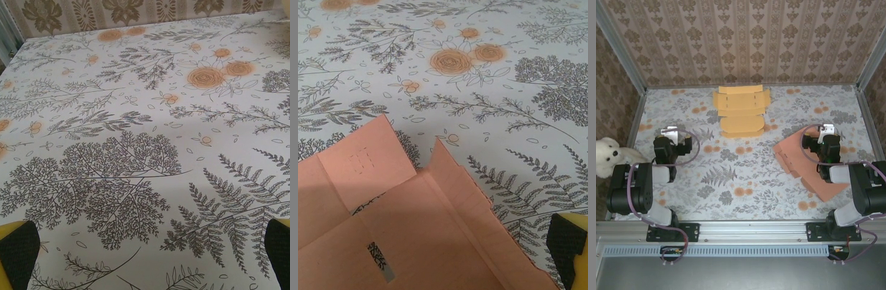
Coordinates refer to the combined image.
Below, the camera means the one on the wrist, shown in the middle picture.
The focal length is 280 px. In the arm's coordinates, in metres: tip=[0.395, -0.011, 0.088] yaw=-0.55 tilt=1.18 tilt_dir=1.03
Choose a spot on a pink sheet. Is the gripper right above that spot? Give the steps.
Pink sheet: at (393, 230)
Spot straight below the gripper: (415, 282)
Gap right in the image ~ -0.012 m
Gap up in the image ~ 0.027 m
Image right, in the arm's axes = (cos(yaw), sin(yaw)) = (cos(-0.55), sin(-0.55)) = (0.853, -0.523)
Image up, in the arm's axes = (-sin(yaw), cos(yaw)) = (0.523, 0.853)
Move = gap right * image right + gap up * image up = -0.012 * (0.853, -0.523) + 0.027 * (0.523, 0.853) = (0.004, 0.029) m
New position = tip + move = (0.395, -0.011) + (0.004, 0.029) = (0.399, 0.018) m
Distance to move = sqrt(0.004**2 + 0.029**2) = 0.029 m
Lined up (within 0.02 m)? 0.029 >= 0.02, so no
